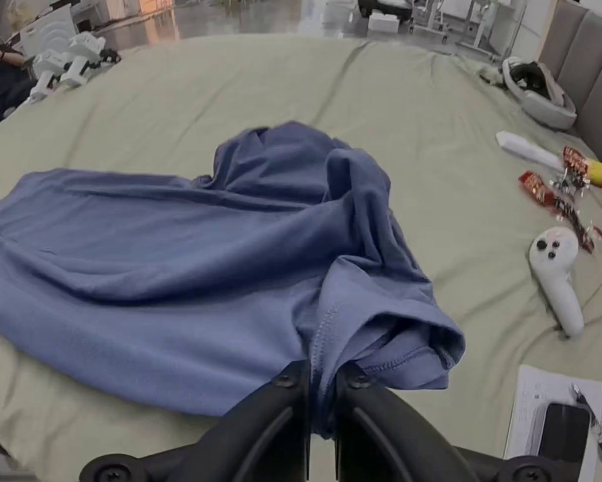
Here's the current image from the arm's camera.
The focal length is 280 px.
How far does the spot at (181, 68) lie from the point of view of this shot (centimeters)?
60.5
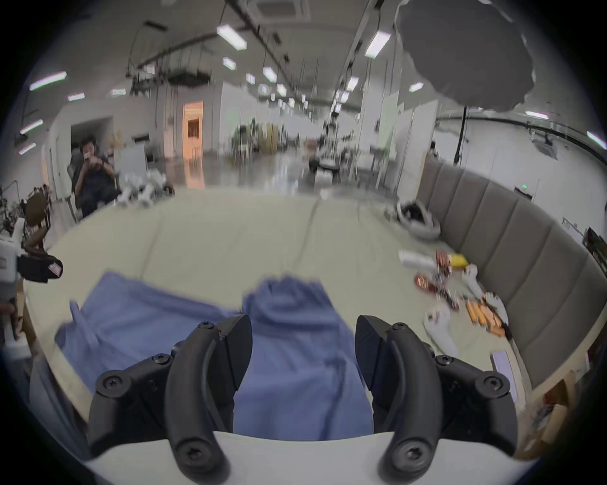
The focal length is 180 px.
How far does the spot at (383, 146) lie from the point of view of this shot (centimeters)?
316.7
